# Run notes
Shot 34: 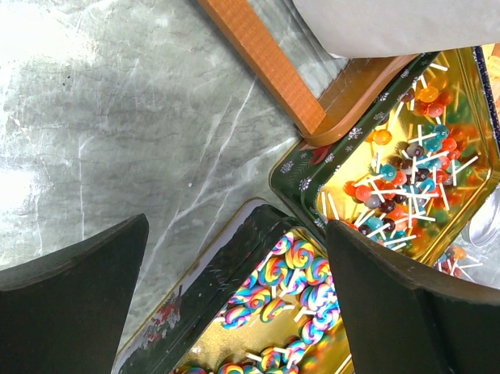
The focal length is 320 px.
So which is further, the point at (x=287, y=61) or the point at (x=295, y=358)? The point at (x=295, y=358) is the farther one.
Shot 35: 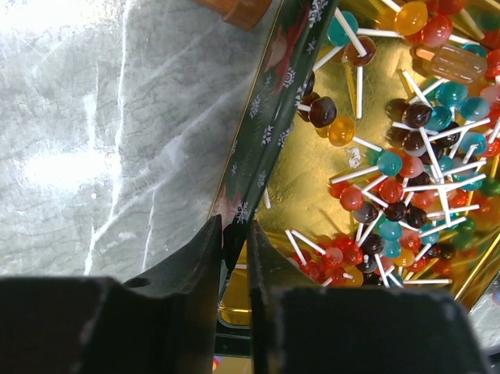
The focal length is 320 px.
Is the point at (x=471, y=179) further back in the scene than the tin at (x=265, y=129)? Yes.
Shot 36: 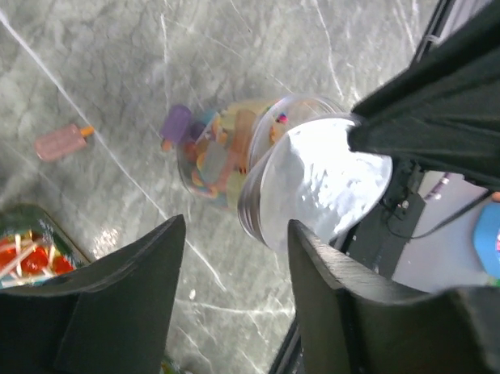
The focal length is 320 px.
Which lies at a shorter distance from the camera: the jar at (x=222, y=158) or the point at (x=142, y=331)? The point at (x=142, y=331) sits closer.
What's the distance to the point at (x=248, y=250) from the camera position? 29.1 cm or so.
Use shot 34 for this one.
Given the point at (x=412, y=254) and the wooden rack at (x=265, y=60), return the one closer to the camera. the wooden rack at (x=265, y=60)
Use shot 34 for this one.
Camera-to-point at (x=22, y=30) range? It's 15.1 cm away.
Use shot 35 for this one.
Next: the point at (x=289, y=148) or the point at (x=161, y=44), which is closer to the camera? the point at (x=161, y=44)
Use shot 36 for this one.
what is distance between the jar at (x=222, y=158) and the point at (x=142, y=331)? I'd say 12.2 cm.
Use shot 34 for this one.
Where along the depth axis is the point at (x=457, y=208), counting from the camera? It's 31.3 cm away.
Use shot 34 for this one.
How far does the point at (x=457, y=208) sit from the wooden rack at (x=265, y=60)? That's roughly 25.3 cm.
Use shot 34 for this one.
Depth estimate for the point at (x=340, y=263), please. 12.4 cm or so.
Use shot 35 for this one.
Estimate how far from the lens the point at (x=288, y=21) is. Close to 12.7 cm.
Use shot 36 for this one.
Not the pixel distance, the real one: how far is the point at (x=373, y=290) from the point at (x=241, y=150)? They're about 13.0 cm apart.
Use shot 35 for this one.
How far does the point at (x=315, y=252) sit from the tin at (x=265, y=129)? Close to 11.3 cm.
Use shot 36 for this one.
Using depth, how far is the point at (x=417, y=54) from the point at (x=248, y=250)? Close to 34.0 cm.
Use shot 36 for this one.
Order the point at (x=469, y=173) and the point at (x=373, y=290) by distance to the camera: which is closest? The point at (x=373, y=290) is closest.
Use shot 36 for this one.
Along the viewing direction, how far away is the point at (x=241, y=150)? I'd estimate 18.7 cm.
